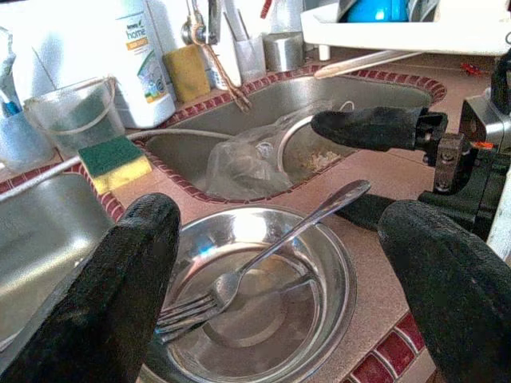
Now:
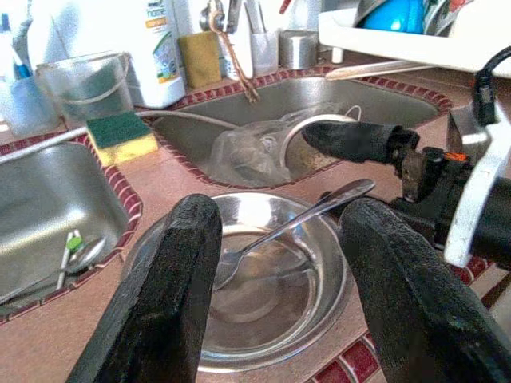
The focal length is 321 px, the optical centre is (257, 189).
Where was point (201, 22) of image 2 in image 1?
[184, 37]
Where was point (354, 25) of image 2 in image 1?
[338, 21]
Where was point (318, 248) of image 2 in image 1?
[319, 259]
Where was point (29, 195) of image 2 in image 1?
[31, 229]
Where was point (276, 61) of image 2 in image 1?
[263, 66]
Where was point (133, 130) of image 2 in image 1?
[125, 154]
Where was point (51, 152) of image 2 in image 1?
[48, 185]
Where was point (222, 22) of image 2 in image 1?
[204, 34]
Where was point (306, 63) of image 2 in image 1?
[294, 64]
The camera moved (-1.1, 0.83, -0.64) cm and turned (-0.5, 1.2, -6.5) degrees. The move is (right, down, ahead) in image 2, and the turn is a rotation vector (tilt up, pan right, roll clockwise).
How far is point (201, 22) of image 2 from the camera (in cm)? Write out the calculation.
In image 1: (184, 37)
Lens distortion: small
Corrected for the turn = (184, 37) rotated by (0.5, -1.2, 6.5) degrees = (195, 25)
Shift in x = 195 − 201 = -6 px, too small to triangulate
Depth by eye ≈ 58.9 cm
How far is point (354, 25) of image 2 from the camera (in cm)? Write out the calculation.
In image 1: (338, 21)
Lens distortion: small
Corrected for the turn = (338, 21) rotated by (0.5, -1.2, 6.5) degrees = (350, 28)
Shift in x = 350 − 354 = -4 px, too small to triangulate
Depth by eye ≈ 66.8 cm
